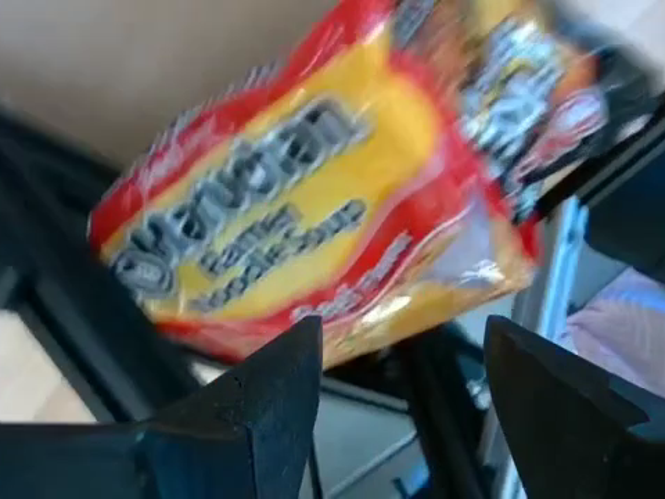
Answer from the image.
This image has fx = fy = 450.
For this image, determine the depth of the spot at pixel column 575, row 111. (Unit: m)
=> 0.150 m
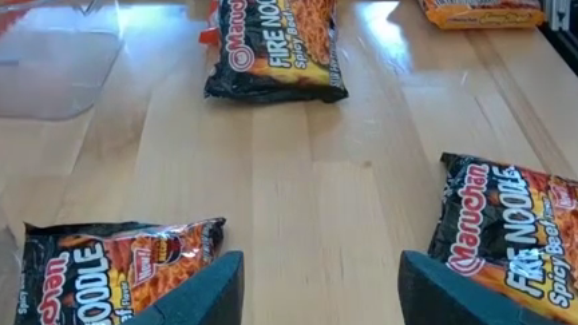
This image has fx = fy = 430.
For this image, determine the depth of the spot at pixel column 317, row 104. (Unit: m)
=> 0.401 m
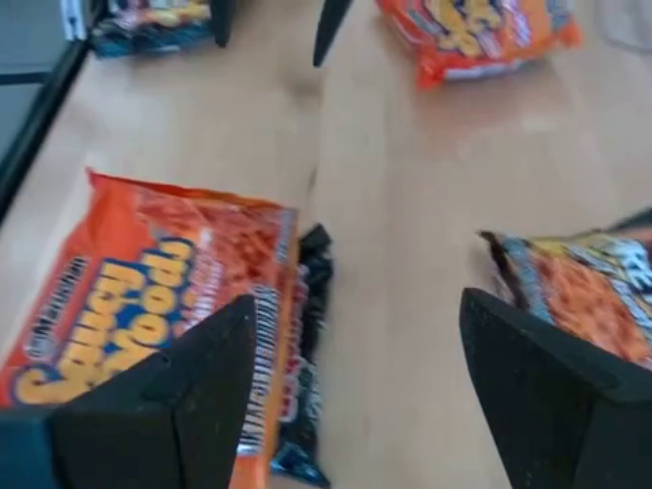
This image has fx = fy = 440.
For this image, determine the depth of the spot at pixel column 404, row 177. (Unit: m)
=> 0.299 m
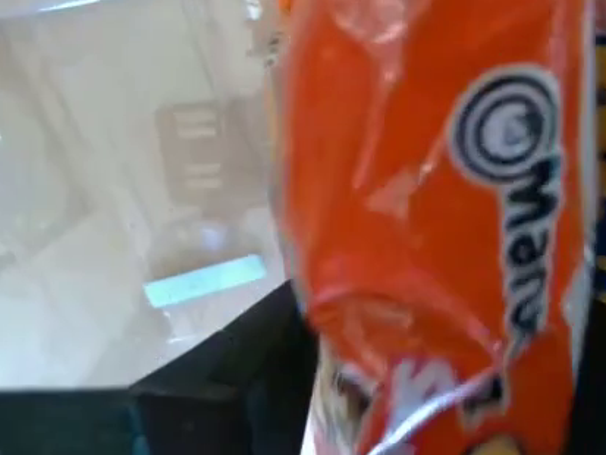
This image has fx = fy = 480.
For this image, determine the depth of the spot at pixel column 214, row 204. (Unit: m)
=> 0.152 m
